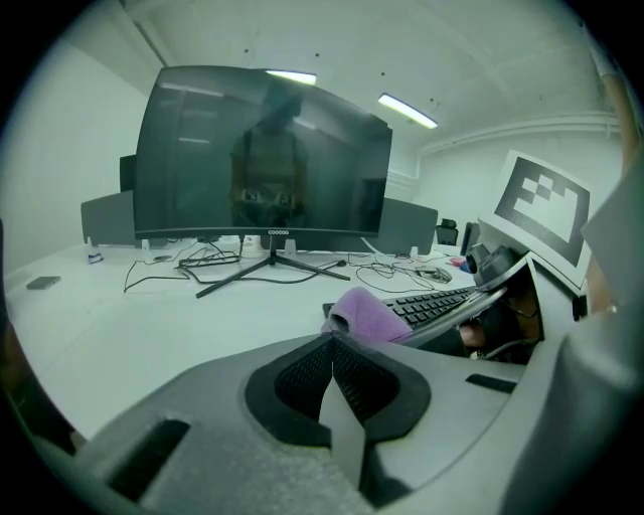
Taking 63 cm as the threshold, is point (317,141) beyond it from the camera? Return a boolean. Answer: false
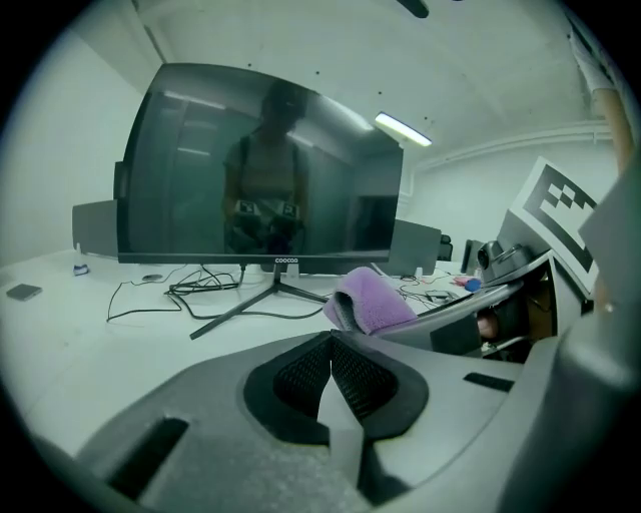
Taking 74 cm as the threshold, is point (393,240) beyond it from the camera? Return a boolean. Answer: false
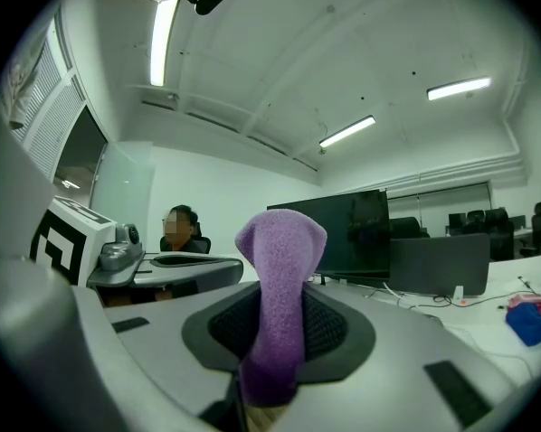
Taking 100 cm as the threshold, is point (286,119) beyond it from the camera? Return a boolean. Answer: true
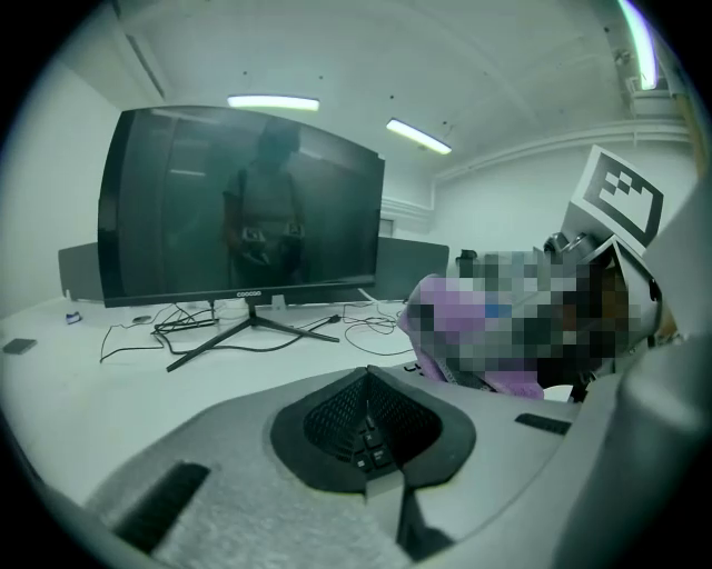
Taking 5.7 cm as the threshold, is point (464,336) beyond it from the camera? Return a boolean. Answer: true
